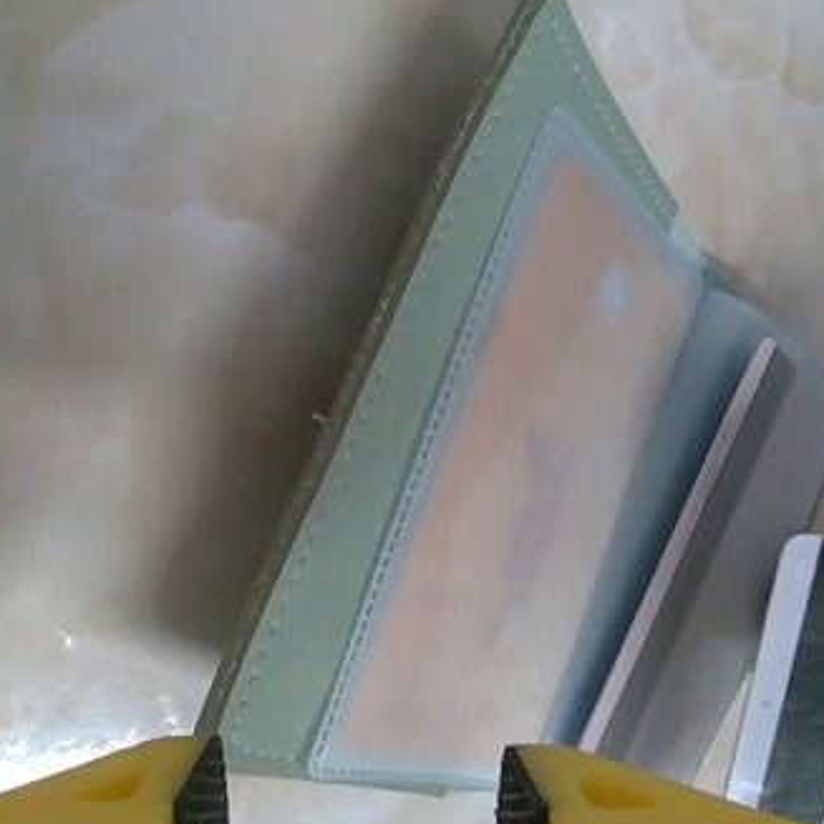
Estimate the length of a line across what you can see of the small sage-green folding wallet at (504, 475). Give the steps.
Physical size ≈ 10.1 cm
Edge pixels: (354, 783), (655, 170)
Size in the image = √((655 - 354)² + (783 - 170)²) = 683 px
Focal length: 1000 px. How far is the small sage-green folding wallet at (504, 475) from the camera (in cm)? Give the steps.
Distance = focal length · physical size / size in the image = 1000 · 10.1 / 683 = 14.8 cm
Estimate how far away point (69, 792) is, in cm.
7.7
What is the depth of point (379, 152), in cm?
13.1
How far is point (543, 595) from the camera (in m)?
0.154
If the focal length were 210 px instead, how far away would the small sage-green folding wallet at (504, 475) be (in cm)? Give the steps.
Distance = focal length · physical size / size in the image = 210 · 10.1 / 683 = 3.1 cm
